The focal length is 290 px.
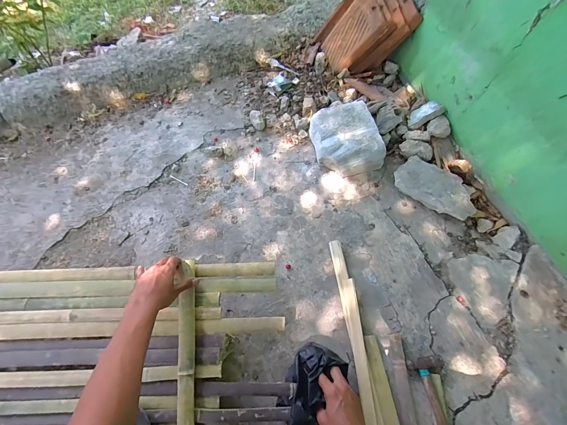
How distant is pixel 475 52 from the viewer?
829mm

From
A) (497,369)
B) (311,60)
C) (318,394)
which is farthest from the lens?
(311,60)

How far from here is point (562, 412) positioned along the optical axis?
2.000 feet

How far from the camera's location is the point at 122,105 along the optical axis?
3.717 ft

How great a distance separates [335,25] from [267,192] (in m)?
0.763

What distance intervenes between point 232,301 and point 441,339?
0.526 meters

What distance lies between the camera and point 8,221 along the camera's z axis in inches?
35.55

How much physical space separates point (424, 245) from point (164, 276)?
69.2 cm

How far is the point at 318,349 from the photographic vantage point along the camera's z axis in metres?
0.629

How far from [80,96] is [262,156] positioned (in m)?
0.739

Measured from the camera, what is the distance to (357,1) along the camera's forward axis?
42.63 inches

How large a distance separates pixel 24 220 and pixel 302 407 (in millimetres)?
986

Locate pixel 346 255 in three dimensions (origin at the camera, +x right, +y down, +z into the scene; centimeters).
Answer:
(18.0, 12.1, 81.9)

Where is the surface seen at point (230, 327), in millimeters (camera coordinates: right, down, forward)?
(-117, 256, 638)

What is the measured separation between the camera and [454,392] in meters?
0.651

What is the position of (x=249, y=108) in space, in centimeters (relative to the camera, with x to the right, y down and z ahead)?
(-13.4, -40.6, 113.0)

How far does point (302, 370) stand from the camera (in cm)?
60.7

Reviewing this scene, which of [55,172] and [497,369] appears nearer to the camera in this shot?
[497,369]

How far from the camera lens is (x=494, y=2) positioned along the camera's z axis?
746 mm

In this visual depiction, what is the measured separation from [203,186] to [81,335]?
514 mm

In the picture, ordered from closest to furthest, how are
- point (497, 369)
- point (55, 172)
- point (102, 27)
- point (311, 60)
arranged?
point (497, 369)
point (55, 172)
point (311, 60)
point (102, 27)

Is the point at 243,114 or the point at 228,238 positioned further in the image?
the point at 243,114

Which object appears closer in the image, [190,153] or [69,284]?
[69,284]
